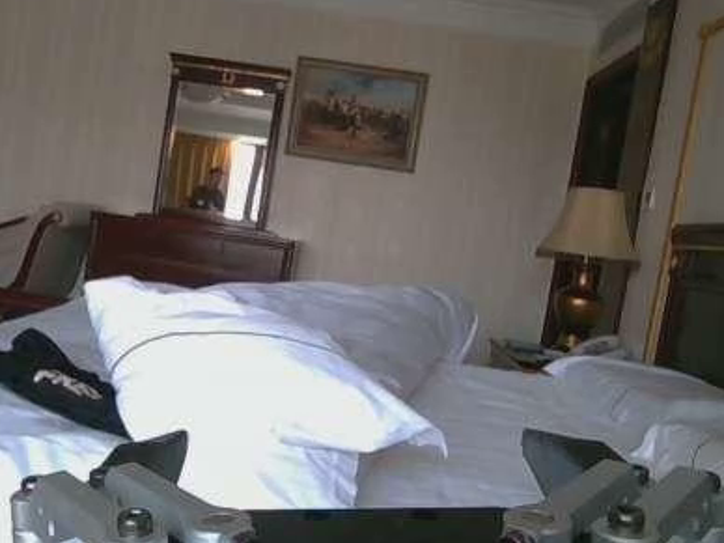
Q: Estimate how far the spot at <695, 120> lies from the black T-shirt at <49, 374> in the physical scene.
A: 2.55 metres
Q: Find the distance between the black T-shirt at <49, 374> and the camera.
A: 1.17 metres
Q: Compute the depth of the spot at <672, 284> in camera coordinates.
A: 2.68 metres
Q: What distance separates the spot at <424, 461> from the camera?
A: 1.34 metres
